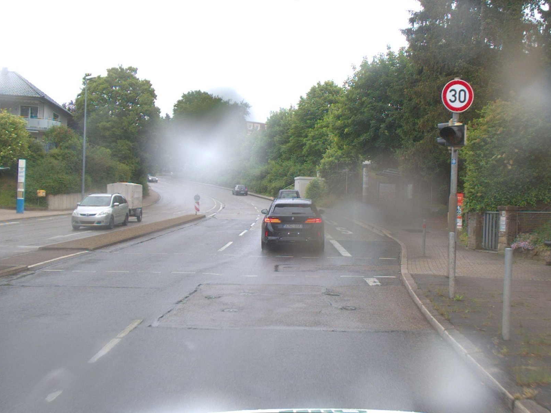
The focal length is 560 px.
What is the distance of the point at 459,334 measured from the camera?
20.6ft

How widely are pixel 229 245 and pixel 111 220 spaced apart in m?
10.1

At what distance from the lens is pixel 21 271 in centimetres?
1167

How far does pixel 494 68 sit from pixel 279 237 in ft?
24.2

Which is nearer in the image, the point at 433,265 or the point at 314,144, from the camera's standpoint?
the point at 433,265

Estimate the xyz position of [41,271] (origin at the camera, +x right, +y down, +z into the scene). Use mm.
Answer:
(-5075, 1334, 12265)

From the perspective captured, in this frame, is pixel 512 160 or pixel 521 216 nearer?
pixel 521 216

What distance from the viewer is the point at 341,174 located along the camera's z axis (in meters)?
53.6

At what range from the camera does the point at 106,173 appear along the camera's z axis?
167 feet

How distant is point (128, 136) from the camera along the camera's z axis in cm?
6131

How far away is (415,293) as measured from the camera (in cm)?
906

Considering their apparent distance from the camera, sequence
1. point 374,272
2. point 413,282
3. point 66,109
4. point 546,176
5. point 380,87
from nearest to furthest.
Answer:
point 413,282 < point 374,272 < point 546,176 < point 380,87 < point 66,109

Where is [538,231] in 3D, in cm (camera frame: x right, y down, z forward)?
(707, 64, 1472)

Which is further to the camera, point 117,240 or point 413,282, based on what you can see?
point 117,240

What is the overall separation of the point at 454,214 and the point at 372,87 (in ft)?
58.6

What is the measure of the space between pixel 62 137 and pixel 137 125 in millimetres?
11094

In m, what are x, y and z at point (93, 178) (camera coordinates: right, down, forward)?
(-15.76, -2.33, 48.83)

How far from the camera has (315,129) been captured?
250 feet

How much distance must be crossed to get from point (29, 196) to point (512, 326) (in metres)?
41.5

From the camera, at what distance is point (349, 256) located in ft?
50.6

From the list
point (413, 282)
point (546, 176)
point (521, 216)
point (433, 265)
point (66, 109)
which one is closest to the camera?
point (413, 282)

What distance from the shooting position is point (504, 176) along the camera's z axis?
16486mm

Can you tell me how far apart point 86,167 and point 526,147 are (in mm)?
39008
